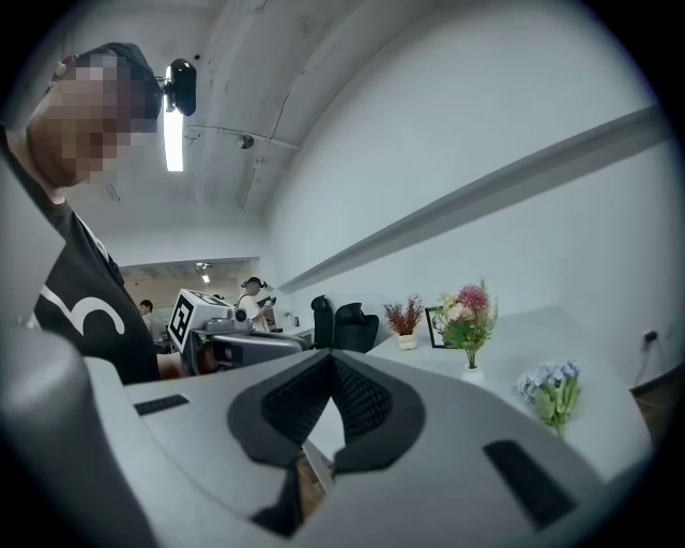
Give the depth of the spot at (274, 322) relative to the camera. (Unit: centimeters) 291.7
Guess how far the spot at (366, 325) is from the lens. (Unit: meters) 1.146
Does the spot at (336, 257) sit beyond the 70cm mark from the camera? yes
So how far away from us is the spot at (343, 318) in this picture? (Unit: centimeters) 133.0
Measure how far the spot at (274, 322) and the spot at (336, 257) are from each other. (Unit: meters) 2.122
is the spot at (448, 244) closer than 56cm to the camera no
